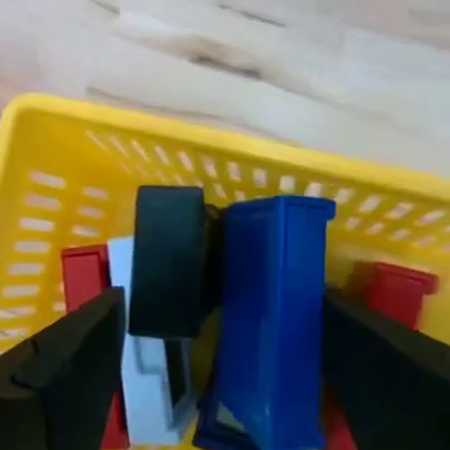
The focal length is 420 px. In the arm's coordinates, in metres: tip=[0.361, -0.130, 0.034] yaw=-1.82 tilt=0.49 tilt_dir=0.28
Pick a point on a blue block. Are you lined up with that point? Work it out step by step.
Blue block: pixel (275, 310)
Spot straight below the gripper: (222, 305)
Error right in the picture ≈ 0.013 m
Error up in the picture ≈ 0.001 m
Picture right, in the arm's axes = (cos(yaw), sin(yaw)) = (cos(-1.82), sin(-1.82)) = (-0.247, -0.969)
Picture up, in the arm's axes = (-sin(yaw), cos(yaw)) = (0.969, -0.247)
Move = error right × picture right + error up × picture up = 0.013 × (-0.247, -0.969) + 0.001 × (0.969, -0.247) = (-0.002, -0.013) m
New position = tip + move = (0.361, -0.130) + (-0.002, -0.013) = (0.359, -0.143) m
Length of the move = √((-0.002)² + (-0.013)²) = 0.013 m
Lined up (within 0.02 m)? 0.013 < 0.02, so yes
